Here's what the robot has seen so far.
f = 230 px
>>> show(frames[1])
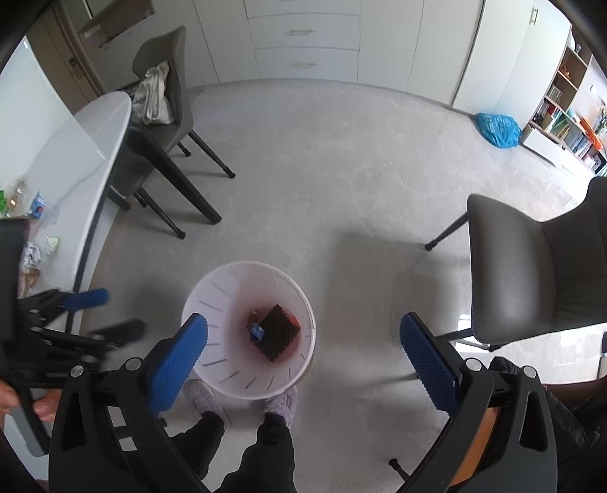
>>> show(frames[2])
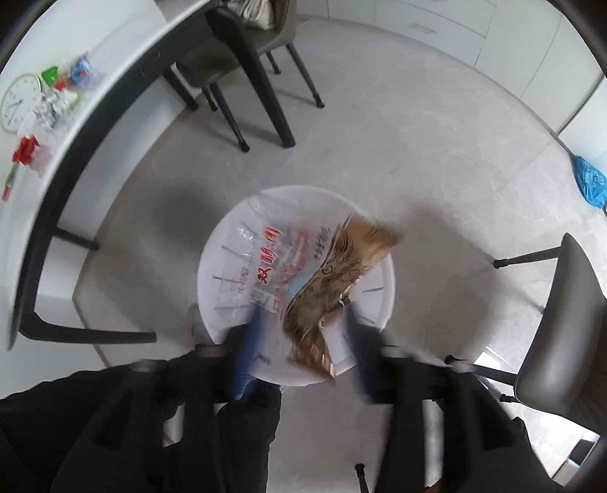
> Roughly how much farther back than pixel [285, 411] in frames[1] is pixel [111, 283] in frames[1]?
approximately 0.302 meters
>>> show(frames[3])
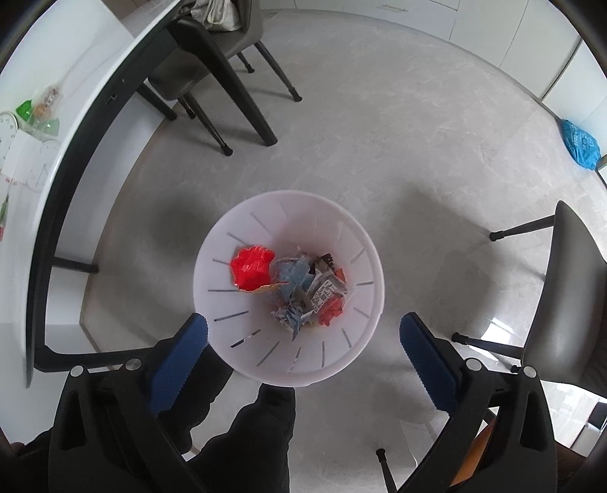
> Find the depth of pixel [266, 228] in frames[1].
approximately 1.058 meters
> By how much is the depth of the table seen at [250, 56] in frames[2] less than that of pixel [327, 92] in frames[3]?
0.463 meters
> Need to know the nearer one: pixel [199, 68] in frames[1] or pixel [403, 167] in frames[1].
pixel [403, 167] in frames[1]
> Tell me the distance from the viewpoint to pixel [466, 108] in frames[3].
approximately 0.809 meters
